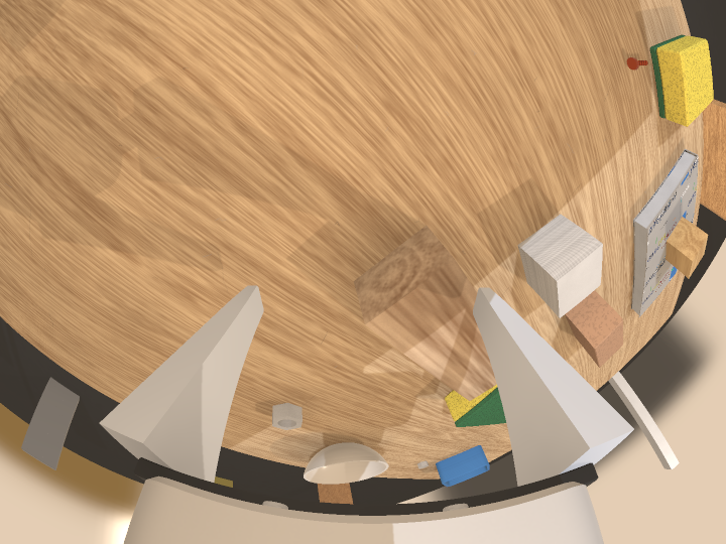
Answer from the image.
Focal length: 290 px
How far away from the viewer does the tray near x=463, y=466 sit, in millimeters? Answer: 399 millimeters
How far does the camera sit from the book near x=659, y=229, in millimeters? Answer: 169 millimeters
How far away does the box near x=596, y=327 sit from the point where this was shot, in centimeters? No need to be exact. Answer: 19 centimeters
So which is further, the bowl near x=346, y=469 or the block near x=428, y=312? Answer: the bowl
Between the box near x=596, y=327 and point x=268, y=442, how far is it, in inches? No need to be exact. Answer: 14 inches
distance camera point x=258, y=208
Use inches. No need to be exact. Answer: 5 inches
